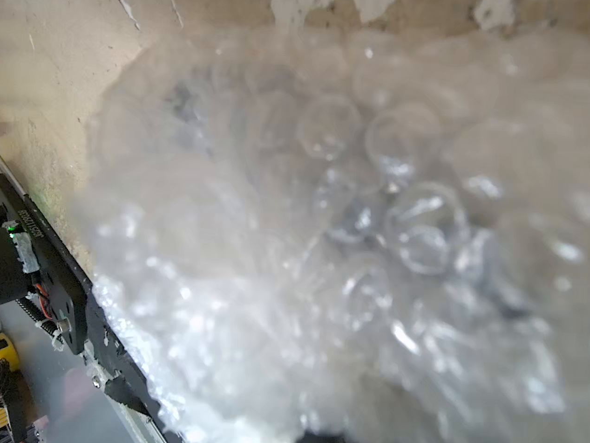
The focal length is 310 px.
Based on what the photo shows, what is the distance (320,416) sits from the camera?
0.249 ft

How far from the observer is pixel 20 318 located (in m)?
0.492

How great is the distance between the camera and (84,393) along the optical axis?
0.352 m

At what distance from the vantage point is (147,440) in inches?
10.06

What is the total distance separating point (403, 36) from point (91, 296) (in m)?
0.281

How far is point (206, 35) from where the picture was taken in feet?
0.361

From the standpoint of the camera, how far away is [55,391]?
45.1 centimetres

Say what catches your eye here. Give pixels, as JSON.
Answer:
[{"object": "bubble wrap", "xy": [370, 220]}]

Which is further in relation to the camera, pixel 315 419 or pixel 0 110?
pixel 0 110

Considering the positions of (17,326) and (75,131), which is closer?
(75,131)

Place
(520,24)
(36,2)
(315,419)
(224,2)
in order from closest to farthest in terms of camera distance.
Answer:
(520,24)
(315,419)
(224,2)
(36,2)

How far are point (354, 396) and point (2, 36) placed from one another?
34.2 centimetres

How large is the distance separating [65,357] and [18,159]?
0.195 meters

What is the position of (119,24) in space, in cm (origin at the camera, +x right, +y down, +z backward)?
(-7.7, -8.2, -14.6)

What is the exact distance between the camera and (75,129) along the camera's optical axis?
207 millimetres

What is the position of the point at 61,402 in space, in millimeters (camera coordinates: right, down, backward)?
(-290, 211, -440)

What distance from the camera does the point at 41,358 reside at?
0.457 m
